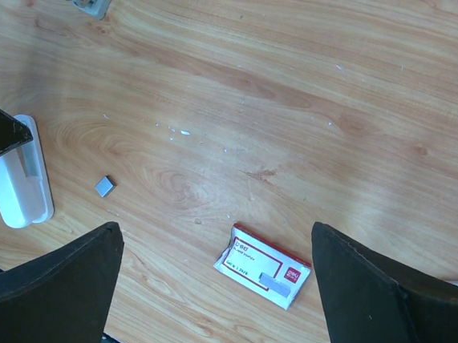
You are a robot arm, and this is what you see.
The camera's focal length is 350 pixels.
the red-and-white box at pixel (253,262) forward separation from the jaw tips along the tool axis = 47 mm
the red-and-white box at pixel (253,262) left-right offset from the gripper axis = right 35 mm
